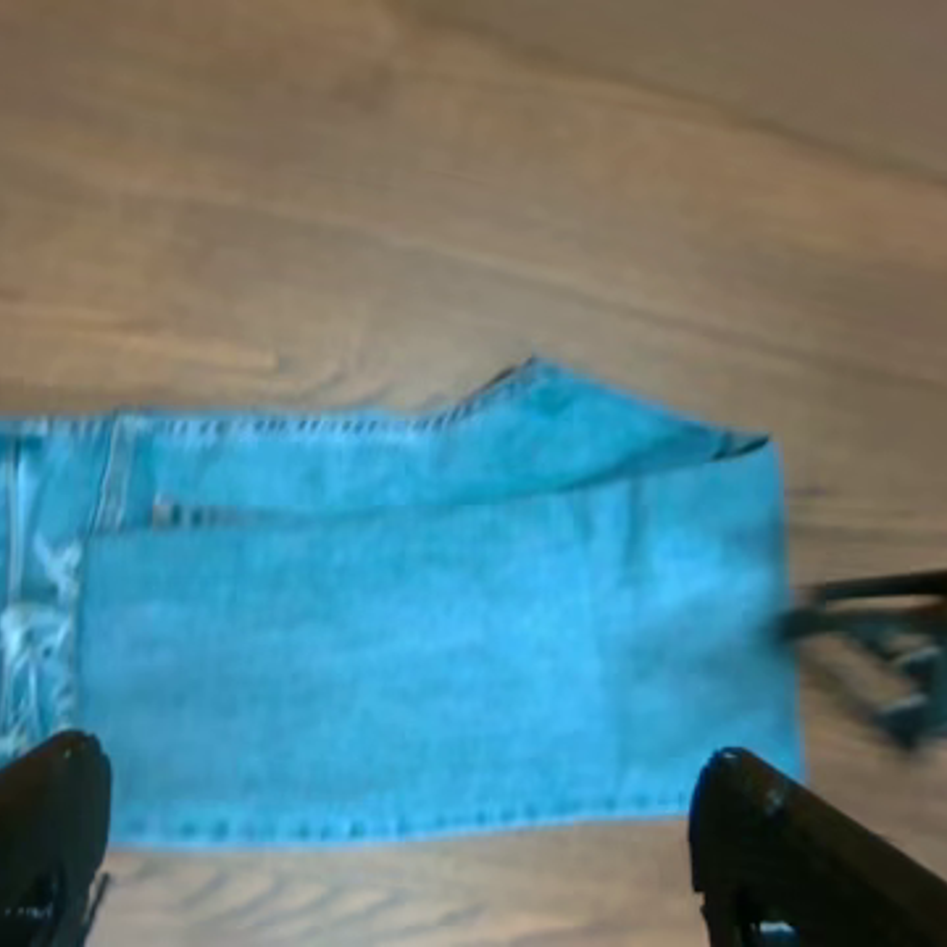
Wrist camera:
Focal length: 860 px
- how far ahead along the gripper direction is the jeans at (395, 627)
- Along the gripper's pointing direction, the jeans lie ahead of the fingertips by 32.2 cm.
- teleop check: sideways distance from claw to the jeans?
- The off-center distance of the jeans from the gripper centerline is 0.7 cm left.
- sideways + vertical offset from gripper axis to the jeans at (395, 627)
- In the gripper's own frame, pointing the fingers straight at the jeans at (395, 627) calls for a shift of 0.7 cm left and 21.5 cm down.
